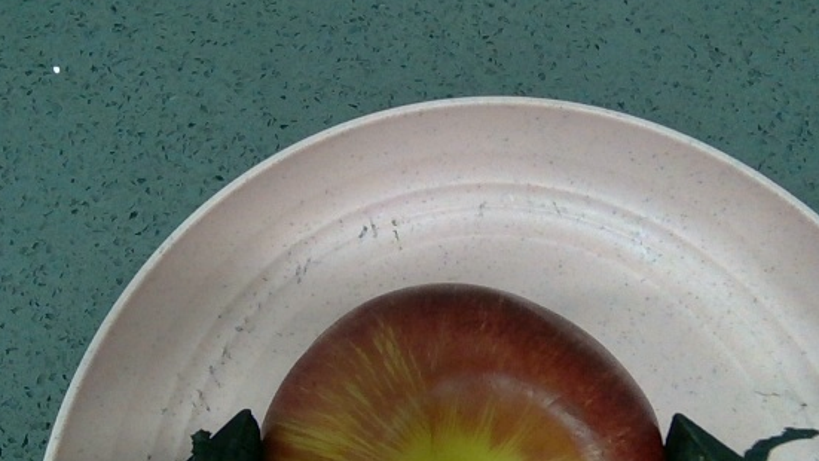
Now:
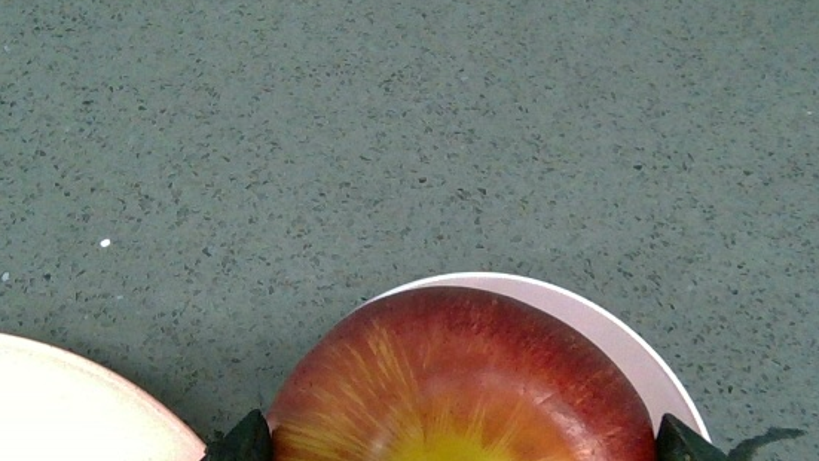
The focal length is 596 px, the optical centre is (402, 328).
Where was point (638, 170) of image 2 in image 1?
out of view
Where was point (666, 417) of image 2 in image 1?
on the gripper
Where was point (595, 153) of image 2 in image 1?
out of view
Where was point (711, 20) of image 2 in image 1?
out of view
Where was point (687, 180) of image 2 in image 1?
out of view
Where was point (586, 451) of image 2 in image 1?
moved
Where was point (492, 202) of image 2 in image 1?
out of view
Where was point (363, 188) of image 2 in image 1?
out of view
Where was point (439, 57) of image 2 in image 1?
out of view
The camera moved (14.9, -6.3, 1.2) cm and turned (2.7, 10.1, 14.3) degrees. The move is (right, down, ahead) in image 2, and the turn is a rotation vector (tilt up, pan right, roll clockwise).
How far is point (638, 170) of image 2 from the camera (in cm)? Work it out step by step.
Same point in image 1: out of view, so can't triangulate
Estimated depth: about 25.2 cm
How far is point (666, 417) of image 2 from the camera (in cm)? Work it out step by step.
Same point in image 1: it moves with the camera, so can't triangulate
Estimated depth: about 10.0 cm
